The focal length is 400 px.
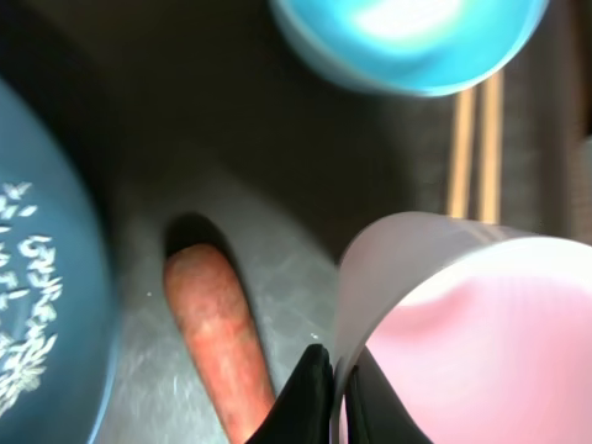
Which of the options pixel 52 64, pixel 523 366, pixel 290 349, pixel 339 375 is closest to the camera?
pixel 339 375

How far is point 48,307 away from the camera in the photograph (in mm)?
167

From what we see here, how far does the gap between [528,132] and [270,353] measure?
6.87 inches

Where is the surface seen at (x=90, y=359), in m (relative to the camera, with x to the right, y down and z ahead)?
(-0.081, 0.055, 0.168)

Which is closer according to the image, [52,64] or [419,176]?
[52,64]

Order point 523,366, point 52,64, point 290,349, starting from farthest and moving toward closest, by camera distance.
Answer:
point 290,349 → point 52,64 → point 523,366

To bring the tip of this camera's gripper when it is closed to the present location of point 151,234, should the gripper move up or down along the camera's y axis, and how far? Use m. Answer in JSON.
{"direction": "up", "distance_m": 0.028}

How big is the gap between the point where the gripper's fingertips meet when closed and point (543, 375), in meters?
0.06

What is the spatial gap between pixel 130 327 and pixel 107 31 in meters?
0.12

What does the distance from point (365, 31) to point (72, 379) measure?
0.19 meters

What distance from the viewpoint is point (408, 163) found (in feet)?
0.63

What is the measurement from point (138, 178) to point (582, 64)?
236 mm

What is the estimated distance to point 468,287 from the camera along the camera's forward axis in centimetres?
13.3

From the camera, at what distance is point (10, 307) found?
0.540ft

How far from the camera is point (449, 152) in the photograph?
0.19 metres

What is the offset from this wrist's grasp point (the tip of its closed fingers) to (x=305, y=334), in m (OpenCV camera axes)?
(-0.004, 0.019, 0.094)

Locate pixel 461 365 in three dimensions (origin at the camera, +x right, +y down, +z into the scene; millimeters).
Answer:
(53, 46, 123)

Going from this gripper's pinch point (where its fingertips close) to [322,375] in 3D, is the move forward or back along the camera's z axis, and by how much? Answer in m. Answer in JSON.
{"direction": "back", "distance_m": 0.018}

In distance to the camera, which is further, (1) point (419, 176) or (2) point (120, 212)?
(1) point (419, 176)

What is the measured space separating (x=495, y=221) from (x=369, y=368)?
0.16m

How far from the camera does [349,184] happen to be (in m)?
0.19

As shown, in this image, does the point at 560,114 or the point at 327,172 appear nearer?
the point at 327,172

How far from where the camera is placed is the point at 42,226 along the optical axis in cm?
16.4

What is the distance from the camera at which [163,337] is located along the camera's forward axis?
0.18 metres

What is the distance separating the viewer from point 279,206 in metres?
0.18

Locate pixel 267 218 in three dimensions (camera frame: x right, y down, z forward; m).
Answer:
(-0.012, -0.001, 0.181)

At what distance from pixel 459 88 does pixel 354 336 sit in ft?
0.35
